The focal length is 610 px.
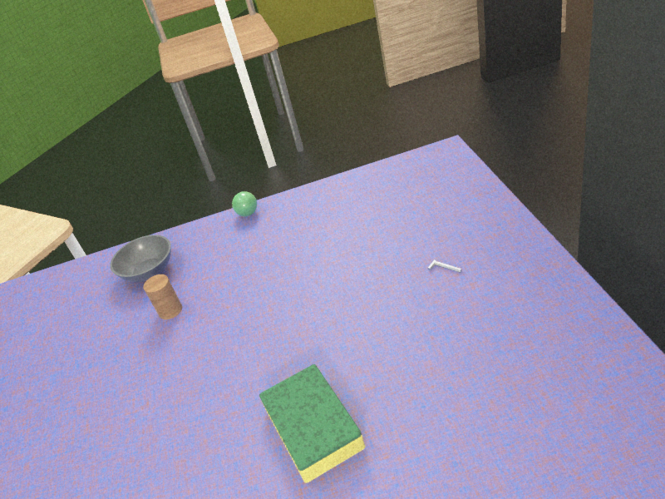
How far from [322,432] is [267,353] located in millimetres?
150

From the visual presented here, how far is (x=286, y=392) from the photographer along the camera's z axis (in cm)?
60.9

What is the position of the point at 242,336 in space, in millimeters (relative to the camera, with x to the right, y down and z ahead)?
(-106, 102, 720)

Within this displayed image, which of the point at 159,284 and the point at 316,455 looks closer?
the point at 316,455

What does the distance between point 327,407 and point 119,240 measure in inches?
74.28

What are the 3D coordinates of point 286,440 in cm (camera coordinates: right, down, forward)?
(-4.3, 17.7, 56.6)

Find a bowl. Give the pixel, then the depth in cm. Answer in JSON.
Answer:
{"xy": [141, 258], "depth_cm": 87.0}

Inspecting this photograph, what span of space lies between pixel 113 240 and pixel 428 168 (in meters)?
1.694

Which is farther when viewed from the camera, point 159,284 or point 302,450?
point 159,284

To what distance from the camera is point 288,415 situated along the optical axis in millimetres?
587

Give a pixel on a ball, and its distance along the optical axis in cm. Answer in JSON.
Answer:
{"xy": [244, 204], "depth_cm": 88.3}

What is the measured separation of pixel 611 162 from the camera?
988mm

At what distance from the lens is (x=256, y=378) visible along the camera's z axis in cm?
66.6

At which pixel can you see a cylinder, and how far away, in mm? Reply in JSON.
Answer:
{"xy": [163, 297], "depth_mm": 748}

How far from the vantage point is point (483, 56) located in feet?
8.443

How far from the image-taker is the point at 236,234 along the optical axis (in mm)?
878

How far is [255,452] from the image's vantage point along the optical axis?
1.954ft

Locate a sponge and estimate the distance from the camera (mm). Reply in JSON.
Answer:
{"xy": [312, 422], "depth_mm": 575}

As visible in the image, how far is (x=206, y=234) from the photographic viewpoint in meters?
0.895

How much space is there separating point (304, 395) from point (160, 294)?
24.8 cm
